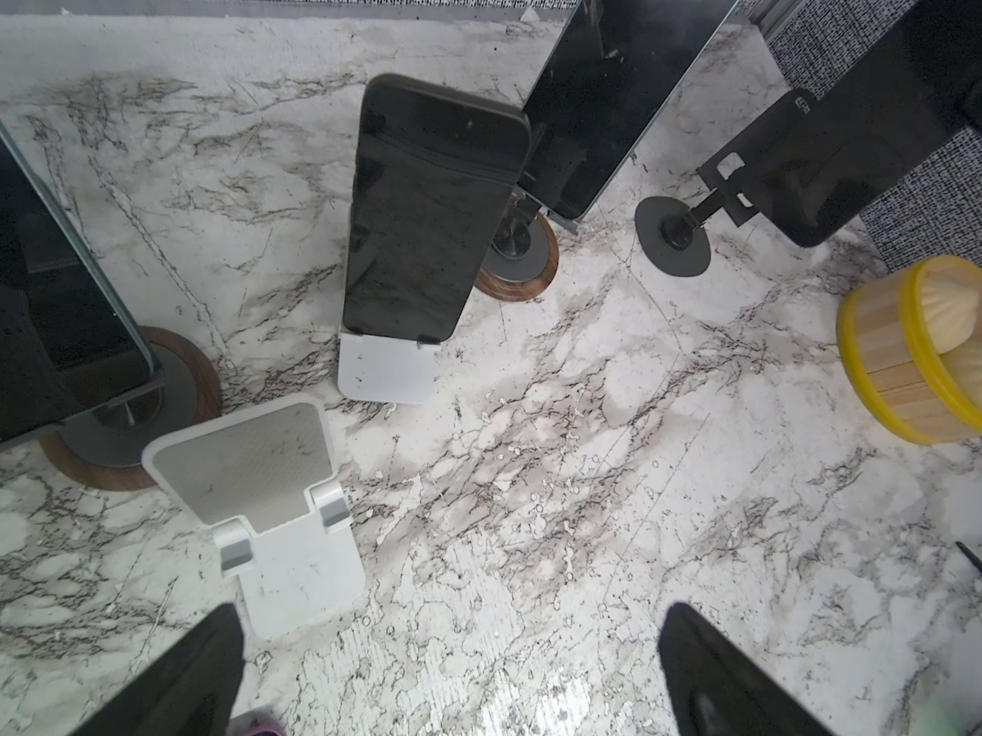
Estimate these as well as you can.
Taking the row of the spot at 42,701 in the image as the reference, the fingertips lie above it.
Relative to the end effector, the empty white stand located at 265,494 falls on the left.
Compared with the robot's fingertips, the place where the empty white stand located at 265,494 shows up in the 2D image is higher.
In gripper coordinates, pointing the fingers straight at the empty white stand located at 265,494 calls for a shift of 8 centimeters to the left and 5 centimeters down.
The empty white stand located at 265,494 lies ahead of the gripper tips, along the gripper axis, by 10 centimeters.
